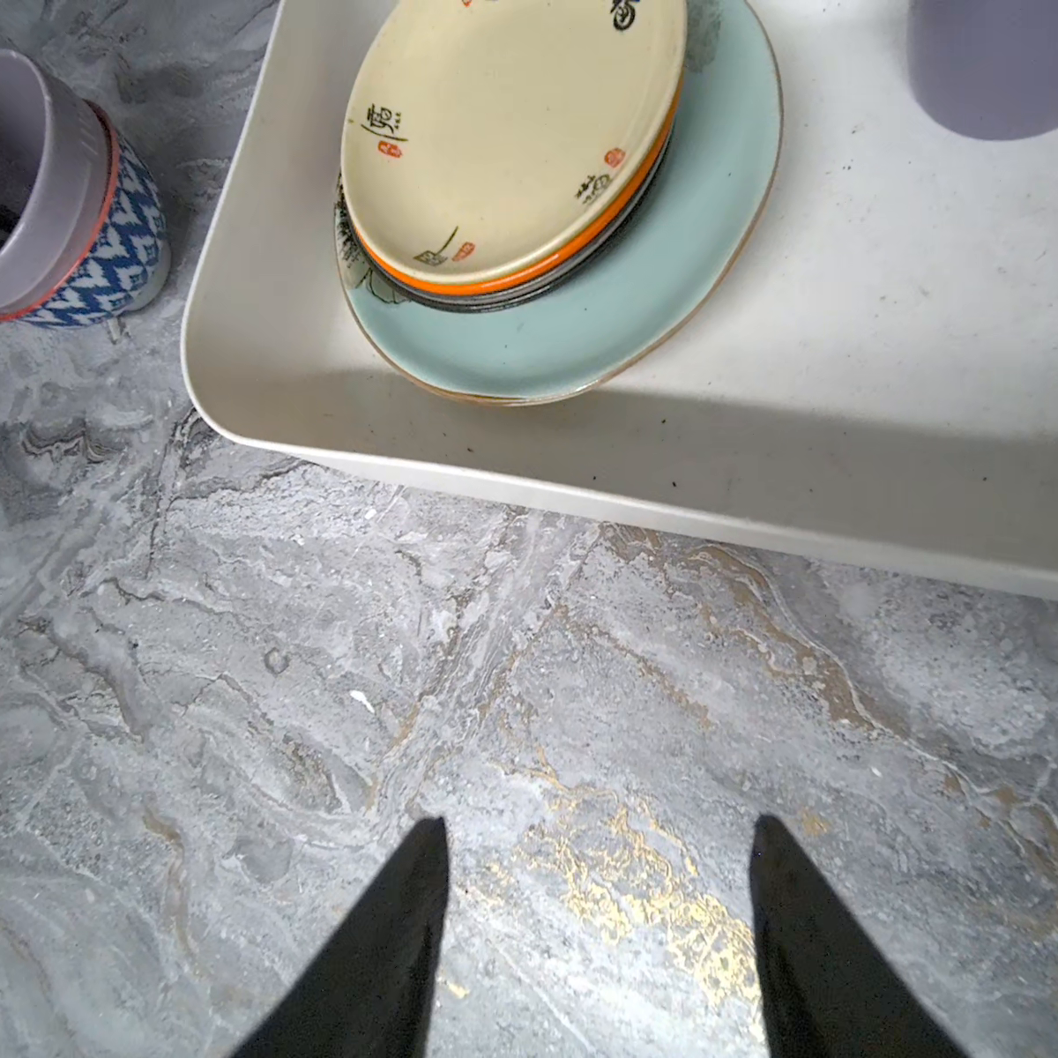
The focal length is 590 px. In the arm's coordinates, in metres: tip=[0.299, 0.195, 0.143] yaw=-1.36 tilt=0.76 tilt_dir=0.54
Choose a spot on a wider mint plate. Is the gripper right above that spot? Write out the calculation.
Wider mint plate: pixel (604, 318)
Going straight down, the gripper lands at: (696, 747)
Error right in the image ≈ -0.026 m
Error up in the image ≈ 0.153 m
Image right, in the arm's axes = (cos(yaw), sin(yaw)) = (cos(-1.36), sin(-1.36)) = (0.209, -0.978)
Image up, in the arm's axes = (-sin(yaw), cos(yaw)) = (0.978, 0.209)
Move = error right × image right + error up × image up = -0.026 × (0.209, -0.978) + 0.153 × (0.978, 0.209) = (0.144, 0.057) m
Target = tip + move = (0.299, 0.195) + (0.144, 0.057) = (0.443, 0.252) m
Distance to move = √(0.144² + 0.057²) = 0.155 m
Lined up (within 0.02 m)? 0.155 ≥ 0.02, so no
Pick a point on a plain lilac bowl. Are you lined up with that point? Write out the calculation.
Plain lilac bowl: pixel (55, 173)
Going straight down, the gripper lands at: (696, 747)
Error right in the image ≈ -0.271 m
Error up in the image ≈ 0.234 m
Image right, in the arm's axes = (cos(yaw), sin(yaw)) = (cos(-1.36), sin(-1.36)) = (0.209, -0.978)
Image up, in the arm's axes = (-sin(yaw), cos(yaw)) = (0.978, 0.209)
Move = error right × image right + error up × image up = -0.271 × (0.209, -0.978) + 0.234 × (0.978, 0.209) = (0.172, 0.314) m
Target = tip + move = (0.299, 0.195) + (0.172, 0.314) = (0.471, 0.509) m
Distance to move = √(0.172² + 0.314²) = 0.358 m
Lined up (within 0.02 m)? 0.358 ≥ 0.02, so no
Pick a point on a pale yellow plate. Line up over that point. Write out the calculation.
Pale yellow plate: pixel (514, 130)
Going straight down, the gripper lands at: (696, 747)
Error right in the image ≈ -0.059 m
Error up in the image ≈ 0.227 m
Image right, in the arm's axes = (cos(yaw), sin(yaw)) = (cos(-1.36), sin(-1.36)) = (0.209, -0.978)
Image up, in the arm's axes = (-sin(yaw), cos(yaw)) = (0.978, 0.209)
Move = error right × image right + error up × image up = -0.059 × (0.209, -0.978) + 0.227 × (0.978, 0.209) = (0.210, 0.105) m
Target = tip + move = (0.299, 0.195) + (0.210, 0.105) = (0.509, 0.300) m
Distance to move = √(0.210² + 0.105²) = 0.235 m
Lined up to begin with (within 0.02 m)? 0.235 ≥ 0.02, so no
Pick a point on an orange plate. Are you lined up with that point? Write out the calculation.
Orange plate: pixel (499, 286)
Going straight down, the gripper lands at: (696, 747)
Error right in the image ≈ -0.059 m
Error up in the image ≈ 0.157 m
Image right, in the arm's axes = (cos(yaw), sin(yaw)) = (cos(-1.36), sin(-1.36)) = (0.209, -0.978)
Image up, in the arm's axes = (-sin(yaw), cos(yaw)) = (0.978, 0.209)
Move = error right × image right + error up × image up = -0.059 × (0.209, -0.978) + 0.157 × (0.978, 0.209) = (0.141, 0.091) m
Target = tip + move = (0.299, 0.195) + (0.141, 0.091) = (0.440, 0.286) m
Distance to move = √(0.141² + 0.091²) = 0.168 m
Lined up (within 0.02 m)? 0.168 ≥ 0.02, so no
